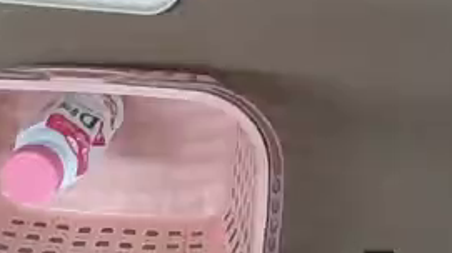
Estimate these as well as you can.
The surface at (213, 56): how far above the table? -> 0.0 cm
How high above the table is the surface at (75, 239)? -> 3.5 cm
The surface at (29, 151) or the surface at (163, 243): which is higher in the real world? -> the surface at (29, 151)
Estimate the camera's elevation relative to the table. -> 61.7 cm
